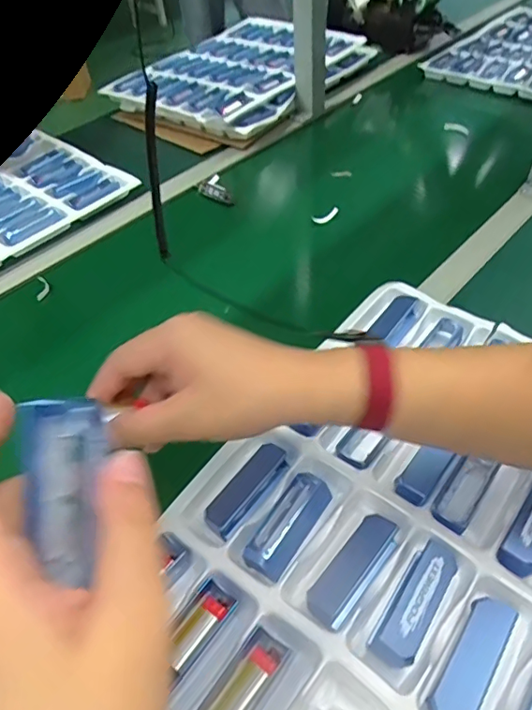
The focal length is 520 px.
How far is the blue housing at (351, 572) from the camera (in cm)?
35.7
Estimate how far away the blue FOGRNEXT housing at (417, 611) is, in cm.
33.6
